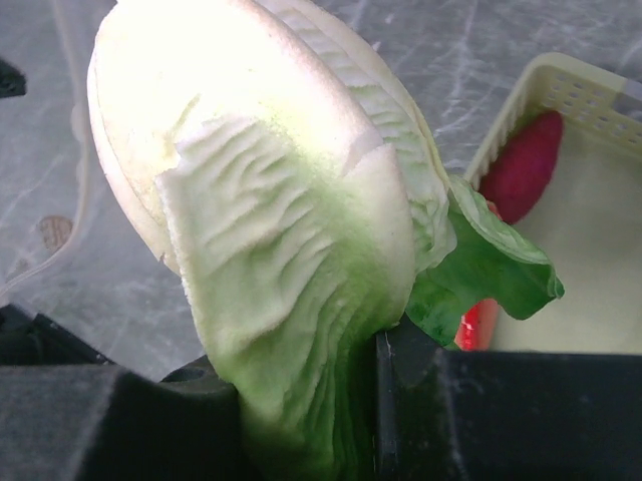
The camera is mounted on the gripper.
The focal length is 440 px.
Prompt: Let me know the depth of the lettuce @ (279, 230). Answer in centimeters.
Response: 7 cm

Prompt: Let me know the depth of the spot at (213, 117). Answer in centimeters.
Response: 8 cm

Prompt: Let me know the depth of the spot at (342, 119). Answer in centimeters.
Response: 8 cm

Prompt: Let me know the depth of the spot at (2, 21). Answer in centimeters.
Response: 60 cm

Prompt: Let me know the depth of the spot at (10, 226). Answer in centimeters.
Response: 58 cm

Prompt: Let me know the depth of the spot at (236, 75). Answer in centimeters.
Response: 8 cm

